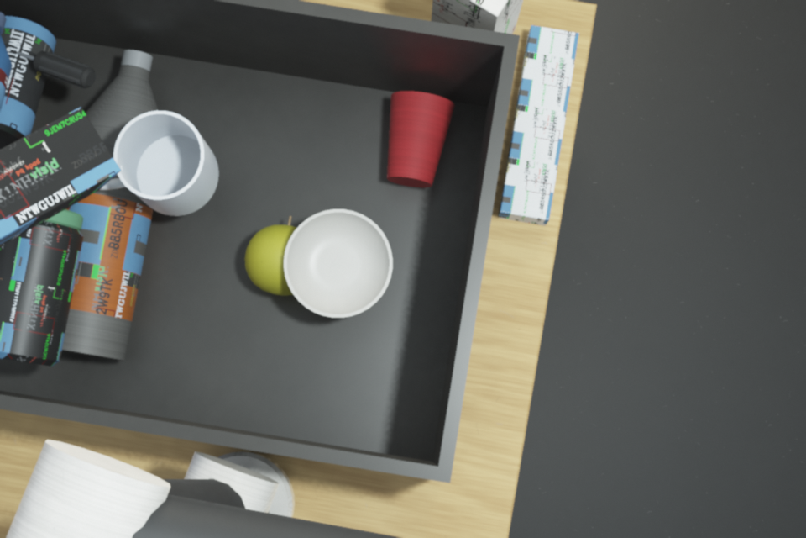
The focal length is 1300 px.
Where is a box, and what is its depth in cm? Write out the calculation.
Location: (538, 125)
Endpoints: (522, 221), (554, 29)
Size in pixels = √((554 - 522)² + (221 - 29)²) = 195 px
True size ≈ 20.5 cm
Depth = focal length × true size / size in pixels = 1300 × 20.5 / 195 = 136.7 cm
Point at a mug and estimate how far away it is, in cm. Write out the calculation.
Location: (165, 163)
Endpoints: (116, 143), (216, 182)
Size in pixels = √((216 - 116)² + (182 - 143)²) = 107 px
True size ≈ 10.4 cm
Depth = focal length × true size / size in pixels = 1300 × 10.4 / 107 = 126.4 cm
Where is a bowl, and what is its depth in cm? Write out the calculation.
Location: (337, 263)
Endpoints: (338, 209), (338, 317)
Size in pixels = 317 - 209 = 108 px
True size ≈ 10.5 cm
Depth = focal length × true size / size in pixels = 1300 × 10.5 / 108 = 126.4 cm
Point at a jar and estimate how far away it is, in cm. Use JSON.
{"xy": [39, 288], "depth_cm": 119.4}
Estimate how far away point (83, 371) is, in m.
1.34
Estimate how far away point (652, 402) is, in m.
2.25
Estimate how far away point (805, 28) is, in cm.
234.1
